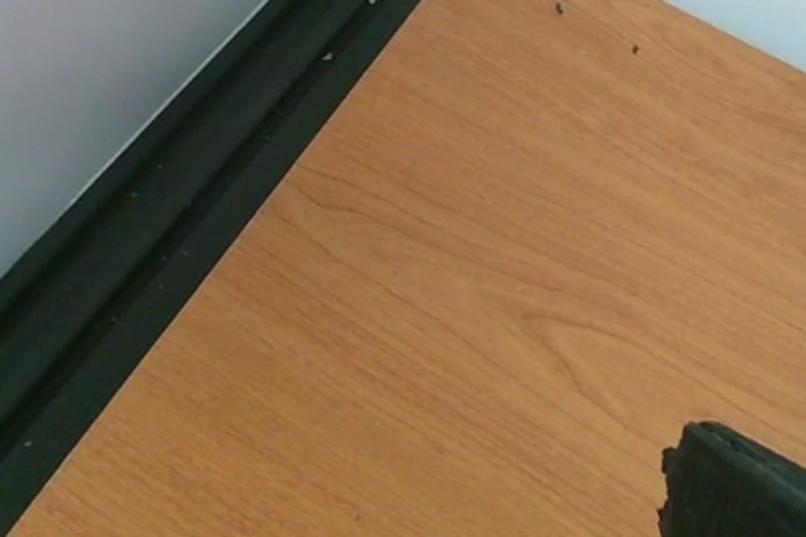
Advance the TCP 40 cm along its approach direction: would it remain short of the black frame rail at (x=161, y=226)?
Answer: no
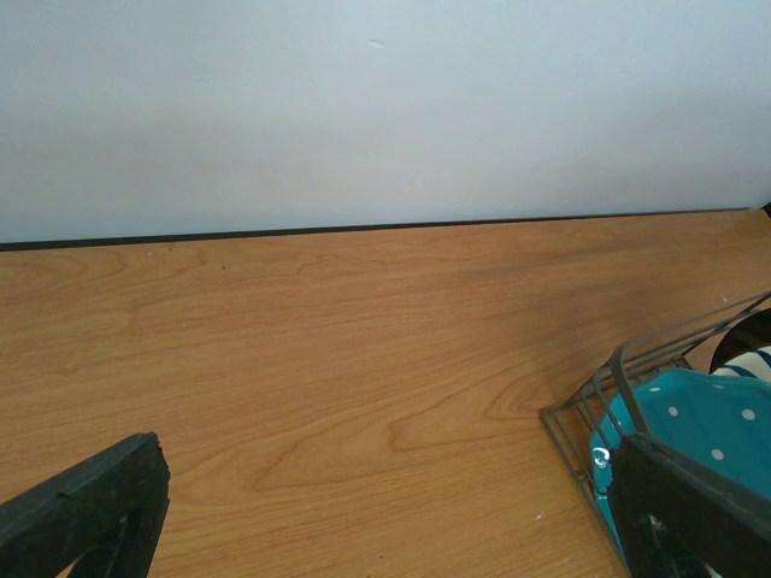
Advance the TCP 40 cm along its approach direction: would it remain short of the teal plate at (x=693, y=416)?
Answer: no
